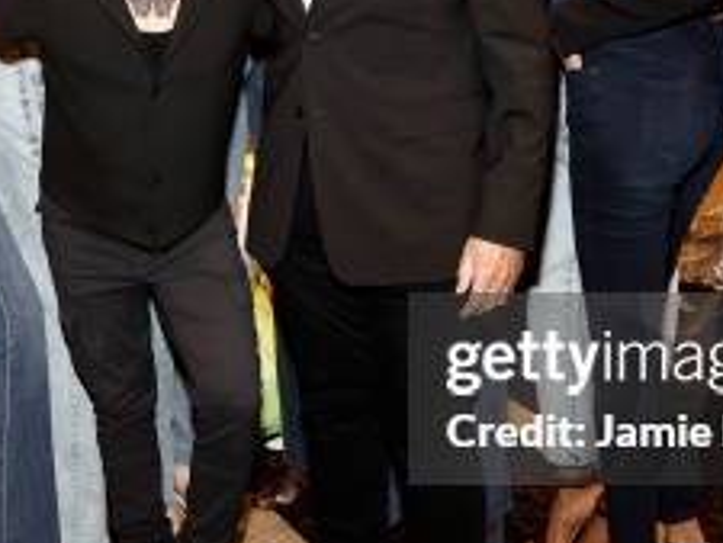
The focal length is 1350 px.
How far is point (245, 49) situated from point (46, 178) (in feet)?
1.34

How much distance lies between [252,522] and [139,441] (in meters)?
0.80

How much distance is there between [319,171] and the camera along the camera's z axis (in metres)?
2.04

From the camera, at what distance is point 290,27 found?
6.71 ft

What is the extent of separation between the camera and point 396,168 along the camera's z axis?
2022mm

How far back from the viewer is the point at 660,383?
2539 millimetres

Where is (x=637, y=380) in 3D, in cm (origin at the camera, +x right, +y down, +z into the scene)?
(50, 19, 254)

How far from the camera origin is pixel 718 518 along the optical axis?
319cm

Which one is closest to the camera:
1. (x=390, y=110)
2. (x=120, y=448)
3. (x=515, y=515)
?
(x=390, y=110)

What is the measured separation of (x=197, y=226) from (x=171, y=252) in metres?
0.06

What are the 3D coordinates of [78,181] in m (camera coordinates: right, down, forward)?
(-0.47, -0.15, 2.21)

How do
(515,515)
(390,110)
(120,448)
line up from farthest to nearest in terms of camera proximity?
(515,515) > (120,448) > (390,110)

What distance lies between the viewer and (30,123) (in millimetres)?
2412

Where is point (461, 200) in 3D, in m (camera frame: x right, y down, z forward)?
(0.15, -0.11, 2.04)

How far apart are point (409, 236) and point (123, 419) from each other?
0.64 metres

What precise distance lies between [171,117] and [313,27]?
11.9 inches

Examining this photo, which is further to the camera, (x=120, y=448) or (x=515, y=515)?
(x=515, y=515)

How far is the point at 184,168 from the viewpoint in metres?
2.19

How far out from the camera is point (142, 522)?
94.7 inches

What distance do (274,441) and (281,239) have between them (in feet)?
4.37

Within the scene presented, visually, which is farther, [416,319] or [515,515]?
[515,515]

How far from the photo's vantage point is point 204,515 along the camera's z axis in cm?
236

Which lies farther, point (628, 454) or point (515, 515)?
point (515, 515)
